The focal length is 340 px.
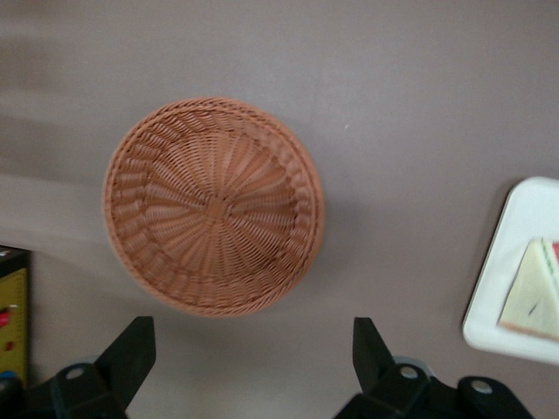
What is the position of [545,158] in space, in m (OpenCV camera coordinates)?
(0.362, -0.076, 0.462)

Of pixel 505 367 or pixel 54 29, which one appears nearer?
pixel 54 29

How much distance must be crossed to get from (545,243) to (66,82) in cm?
71.5

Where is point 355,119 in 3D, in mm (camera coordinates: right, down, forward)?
(100, -130, 461)

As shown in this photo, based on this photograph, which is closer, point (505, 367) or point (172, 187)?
point (172, 187)

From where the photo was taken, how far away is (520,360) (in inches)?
20.80

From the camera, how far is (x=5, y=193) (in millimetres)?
506

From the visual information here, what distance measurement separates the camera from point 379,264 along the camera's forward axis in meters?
0.505

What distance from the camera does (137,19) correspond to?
44.7cm

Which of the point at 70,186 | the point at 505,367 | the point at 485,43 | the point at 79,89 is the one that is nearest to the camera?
the point at 485,43

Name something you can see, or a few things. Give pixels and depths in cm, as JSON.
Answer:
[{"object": "basket", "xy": [214, 207], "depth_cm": 48.5}, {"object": "tray", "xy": [515, 263], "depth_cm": 49.3}, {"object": "sandwich", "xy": [533, 301], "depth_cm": 50.5}]

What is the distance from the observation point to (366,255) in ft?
1.648

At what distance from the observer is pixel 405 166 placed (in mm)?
472

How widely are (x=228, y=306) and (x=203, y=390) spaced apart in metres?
0.195

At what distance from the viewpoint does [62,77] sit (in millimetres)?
466

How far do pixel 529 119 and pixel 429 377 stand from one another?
1.591ft

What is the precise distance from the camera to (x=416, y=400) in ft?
0.303

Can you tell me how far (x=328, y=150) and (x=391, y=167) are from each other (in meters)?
0.091
